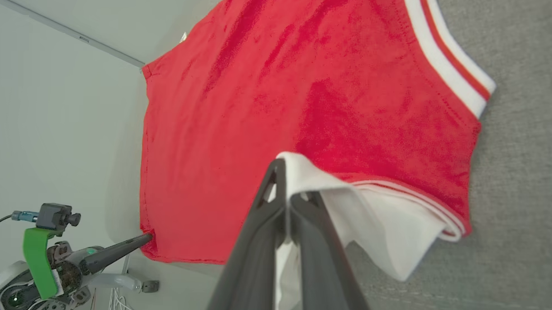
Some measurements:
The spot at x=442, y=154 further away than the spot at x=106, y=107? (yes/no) No.
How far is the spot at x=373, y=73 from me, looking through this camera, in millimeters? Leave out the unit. 147
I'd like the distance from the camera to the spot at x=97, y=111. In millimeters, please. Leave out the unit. 1204
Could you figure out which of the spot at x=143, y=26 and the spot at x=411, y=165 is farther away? spot at x=143, y=26
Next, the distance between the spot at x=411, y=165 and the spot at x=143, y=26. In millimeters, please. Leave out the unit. 1153
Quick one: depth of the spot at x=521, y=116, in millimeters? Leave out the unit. 102
